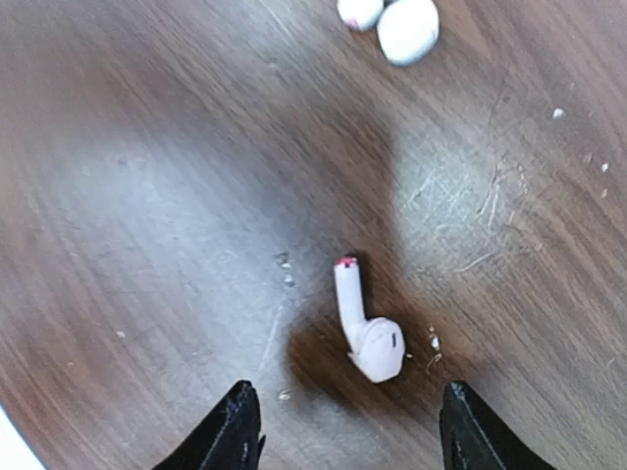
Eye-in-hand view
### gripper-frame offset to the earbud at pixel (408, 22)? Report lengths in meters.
Right 0.015 meters; up 0.090 meters; forward 0.040 meters.

